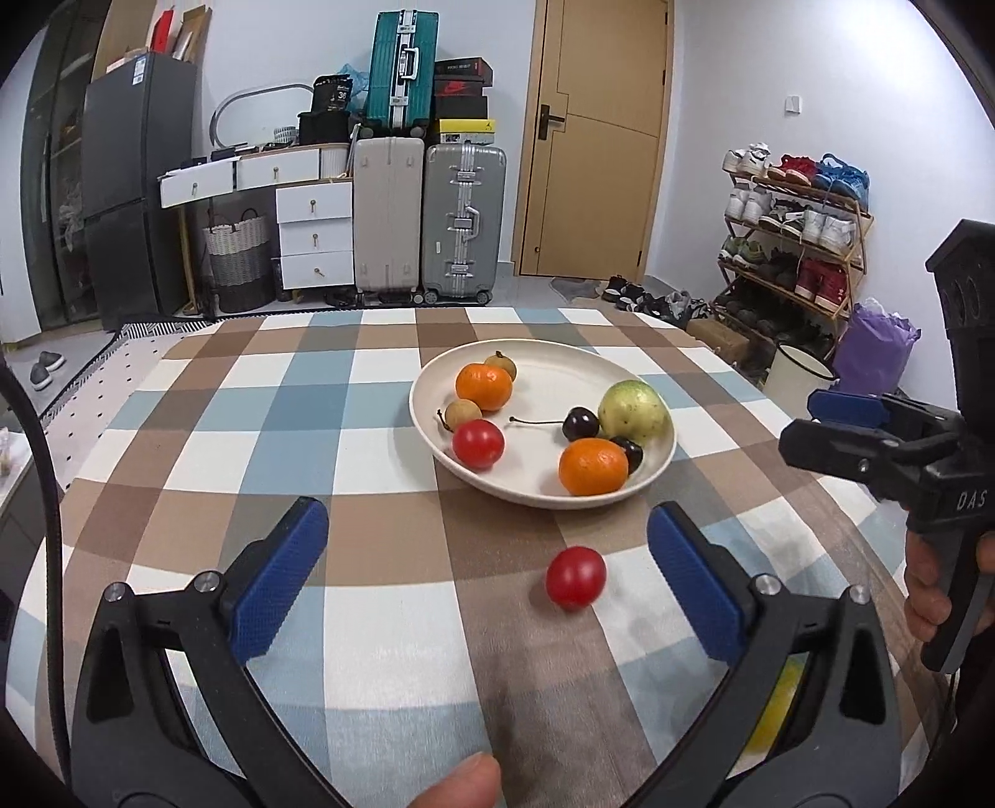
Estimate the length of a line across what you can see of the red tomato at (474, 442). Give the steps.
Real size: about 3.3 cm
Edges: (454, 432), (502, 456)
Apparent size = sqrt((502 - 454)^2 + (456 - 432)^2) = 54 px
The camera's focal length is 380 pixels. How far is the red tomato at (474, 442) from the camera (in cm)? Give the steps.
Depth = focal length * real size / apparent size = 380 * 3.3 / 54 = 23.2 cm
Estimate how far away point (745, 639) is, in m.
0.050
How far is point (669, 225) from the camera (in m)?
2.000
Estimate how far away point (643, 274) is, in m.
2.273
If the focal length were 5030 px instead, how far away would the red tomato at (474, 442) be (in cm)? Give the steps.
Depth = focal length * real size / apparent size = 5030 * 3.3 / 54 = 307.4 cm
